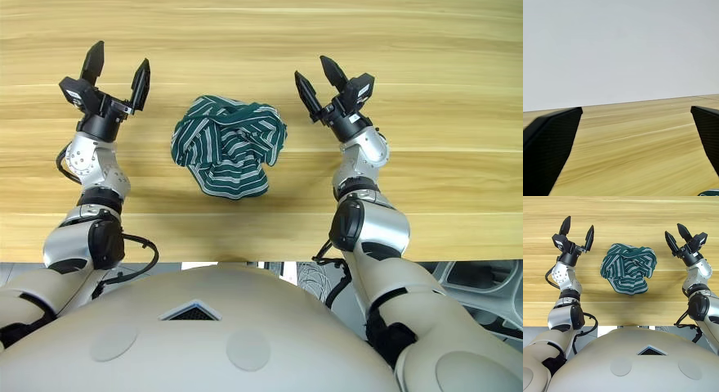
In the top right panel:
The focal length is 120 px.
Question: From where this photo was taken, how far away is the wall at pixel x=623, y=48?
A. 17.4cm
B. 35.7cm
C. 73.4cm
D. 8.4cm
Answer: C

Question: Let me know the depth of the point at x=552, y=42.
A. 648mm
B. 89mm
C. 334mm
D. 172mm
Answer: A

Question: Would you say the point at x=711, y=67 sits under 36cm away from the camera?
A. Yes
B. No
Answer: B

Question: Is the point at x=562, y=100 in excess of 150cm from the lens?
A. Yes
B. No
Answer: B

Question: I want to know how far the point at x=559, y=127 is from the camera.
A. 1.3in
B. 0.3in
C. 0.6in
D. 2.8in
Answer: D

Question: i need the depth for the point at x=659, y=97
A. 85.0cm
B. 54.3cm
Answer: A

